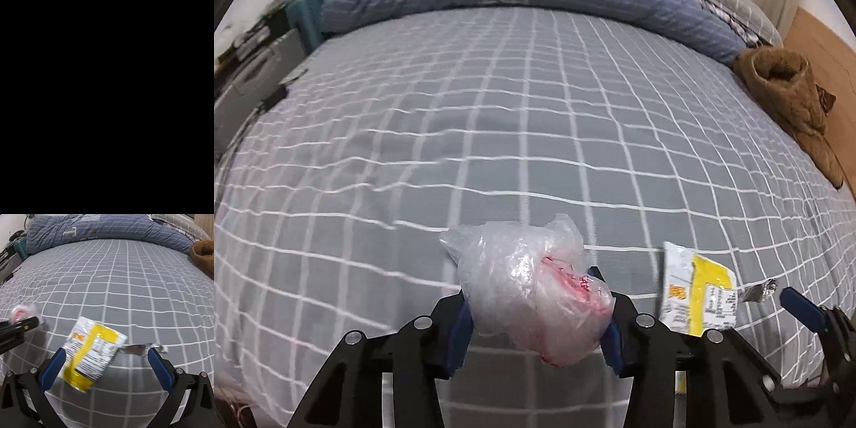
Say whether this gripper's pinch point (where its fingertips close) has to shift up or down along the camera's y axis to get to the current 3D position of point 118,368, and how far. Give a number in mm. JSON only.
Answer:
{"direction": "down", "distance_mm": 31}

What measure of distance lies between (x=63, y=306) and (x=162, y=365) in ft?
0.695

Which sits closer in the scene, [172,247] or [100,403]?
[100,403]

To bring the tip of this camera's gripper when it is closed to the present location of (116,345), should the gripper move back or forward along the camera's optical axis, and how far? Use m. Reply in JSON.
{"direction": "forward", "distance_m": 0.022}

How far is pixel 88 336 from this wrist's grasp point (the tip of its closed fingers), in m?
0.048

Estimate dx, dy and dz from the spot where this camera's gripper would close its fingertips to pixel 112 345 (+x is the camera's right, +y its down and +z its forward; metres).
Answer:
(0.006, 0.000, 0.022)

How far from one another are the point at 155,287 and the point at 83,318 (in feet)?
0.620

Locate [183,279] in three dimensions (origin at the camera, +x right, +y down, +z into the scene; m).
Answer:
(0.270, -0.147, 0.259)

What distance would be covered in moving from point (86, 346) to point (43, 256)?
76.7cm

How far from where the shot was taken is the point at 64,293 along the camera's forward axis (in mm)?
232

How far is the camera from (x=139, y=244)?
1.667 feet

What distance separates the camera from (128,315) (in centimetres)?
18.6

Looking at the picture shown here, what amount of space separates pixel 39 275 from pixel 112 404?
461 millimetres

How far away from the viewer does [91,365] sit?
0.436 ft

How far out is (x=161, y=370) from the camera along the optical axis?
0.073 meters

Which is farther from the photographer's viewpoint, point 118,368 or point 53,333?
point 53,333

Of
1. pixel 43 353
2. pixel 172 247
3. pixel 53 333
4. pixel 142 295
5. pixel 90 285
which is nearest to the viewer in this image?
pixel 43 353

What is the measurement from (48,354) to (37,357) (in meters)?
0.026

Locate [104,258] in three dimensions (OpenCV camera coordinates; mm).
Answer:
(-12, -246, 349)

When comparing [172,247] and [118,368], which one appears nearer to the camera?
[118,368]

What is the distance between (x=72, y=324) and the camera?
18.4cm

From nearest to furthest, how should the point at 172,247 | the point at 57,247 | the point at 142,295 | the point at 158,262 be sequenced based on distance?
the point at 142,295 < the point at 158,262 < the point at 172,247 < the point at 57,247

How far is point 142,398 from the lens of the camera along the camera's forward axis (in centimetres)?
10.1

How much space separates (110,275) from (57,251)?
1.903 ft

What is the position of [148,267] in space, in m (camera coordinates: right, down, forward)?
(0.143, -0.182, 0.293)

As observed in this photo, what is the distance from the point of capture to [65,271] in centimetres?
30.0

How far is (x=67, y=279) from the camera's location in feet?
0.885
